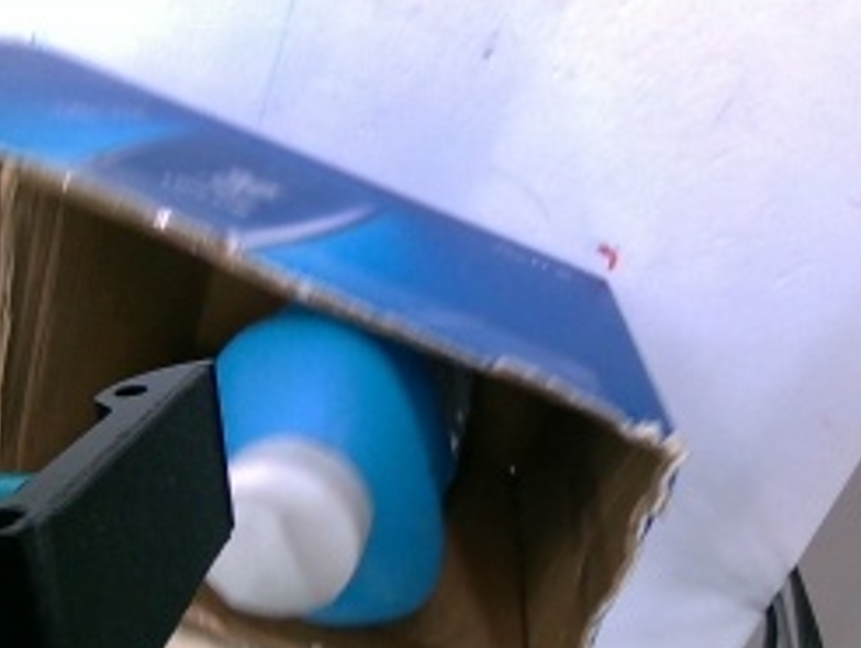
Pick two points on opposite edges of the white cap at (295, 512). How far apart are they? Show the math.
Actual size ≈ 3.5 cm
Edge pixels: (277, 614), (309, 442)
Size in the image = √((309 - 277)² + (614 - 442)²) = 175 px
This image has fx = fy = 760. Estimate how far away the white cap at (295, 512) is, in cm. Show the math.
Distance from the camera = focal length · actual size / size in the image = 760 · 3.5 / 175 = 15.2 cm
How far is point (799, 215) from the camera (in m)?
0.311
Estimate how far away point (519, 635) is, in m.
0.234
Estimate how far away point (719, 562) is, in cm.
36.8
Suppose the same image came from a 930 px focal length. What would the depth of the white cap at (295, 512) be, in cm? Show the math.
Distance from the camera = focal length · actual size / size in the image = 930 · 3.5 / 175 = 18.6 cm
